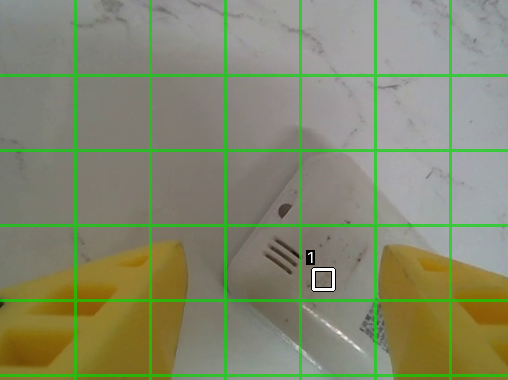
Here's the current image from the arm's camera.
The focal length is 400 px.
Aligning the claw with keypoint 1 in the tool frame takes 0.4in to the right and 0.6in down.
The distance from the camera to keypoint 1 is 4.4in.
